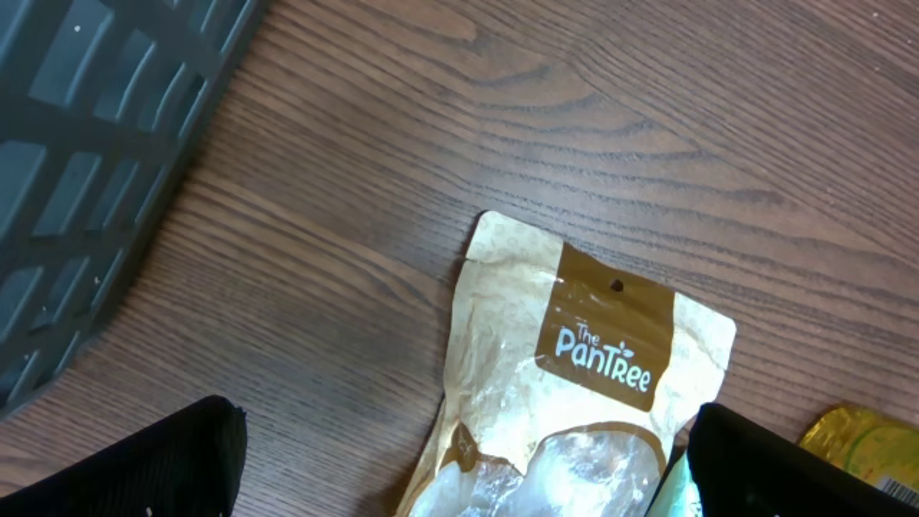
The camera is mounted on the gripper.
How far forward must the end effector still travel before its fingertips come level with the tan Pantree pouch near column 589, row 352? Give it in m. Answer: approximately 0.103 m
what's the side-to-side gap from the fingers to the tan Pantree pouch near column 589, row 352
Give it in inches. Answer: 2.4 in to the right
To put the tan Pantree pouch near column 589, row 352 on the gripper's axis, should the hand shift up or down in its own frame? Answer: down
